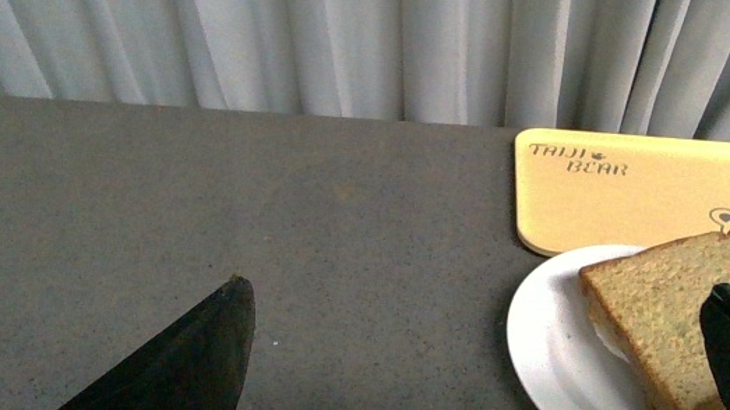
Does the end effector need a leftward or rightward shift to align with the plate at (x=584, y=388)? right
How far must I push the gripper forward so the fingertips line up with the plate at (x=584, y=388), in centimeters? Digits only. 16.9
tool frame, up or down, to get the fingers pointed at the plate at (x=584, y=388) down
